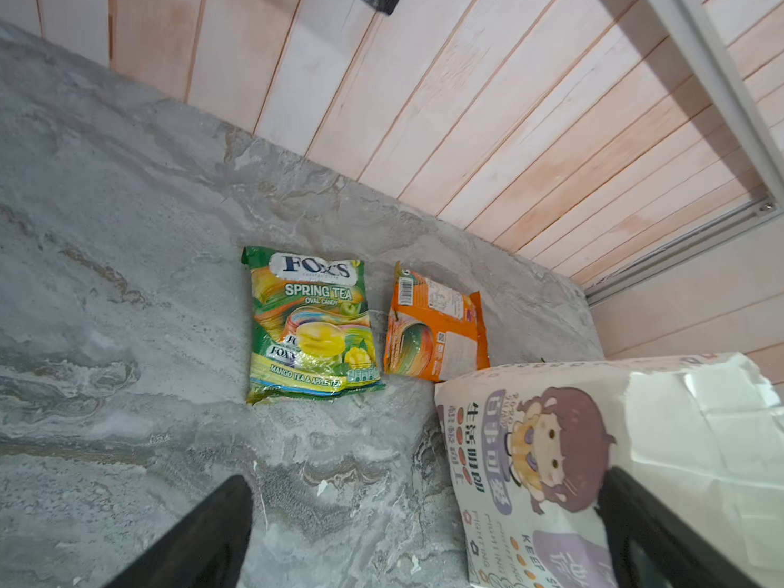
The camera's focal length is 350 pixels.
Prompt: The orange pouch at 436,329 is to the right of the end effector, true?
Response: yes

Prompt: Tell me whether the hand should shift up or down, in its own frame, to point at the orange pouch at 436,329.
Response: down

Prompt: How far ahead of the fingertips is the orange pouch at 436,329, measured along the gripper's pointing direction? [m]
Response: 0.302 m

